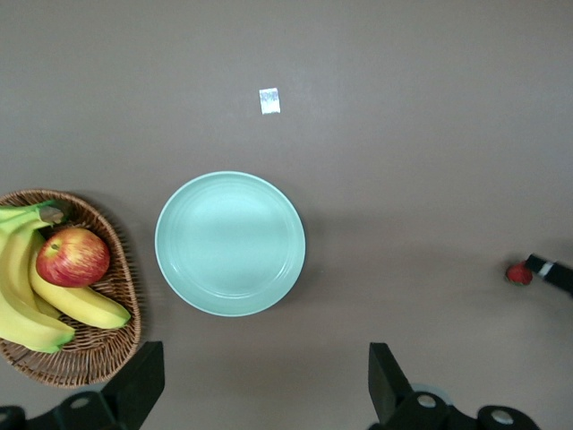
Is the strip of image to the left of the red-yellow apple narrower than the strip to its right?
=> Yes
Does the right side of the frame lie nearer to the red-yellow apple than the left side does?
=> No
